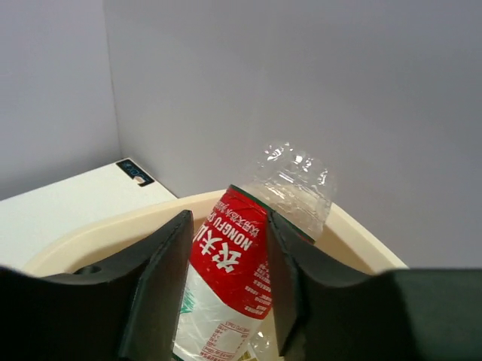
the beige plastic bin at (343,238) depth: 0.197 m
